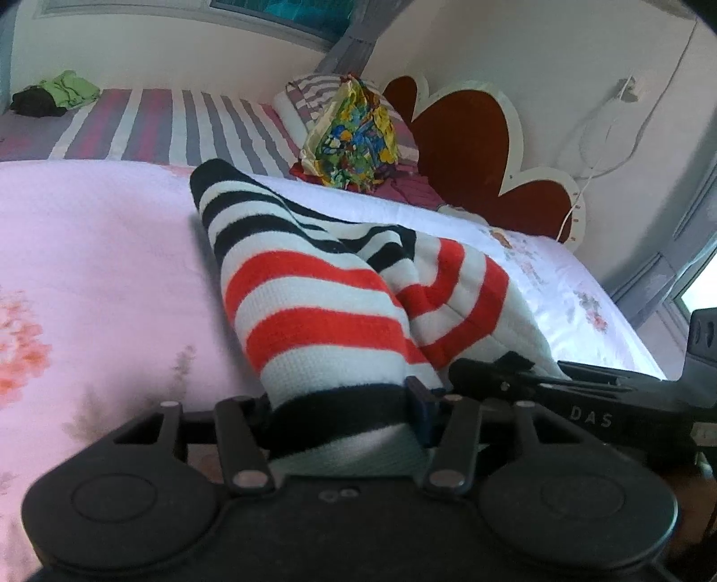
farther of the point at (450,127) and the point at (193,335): the point at (450,127)
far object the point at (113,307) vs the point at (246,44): the point at (246,44)
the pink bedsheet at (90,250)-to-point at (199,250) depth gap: 6 centimeters
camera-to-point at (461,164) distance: 135 centimeters
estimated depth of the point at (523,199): 115 centimeters
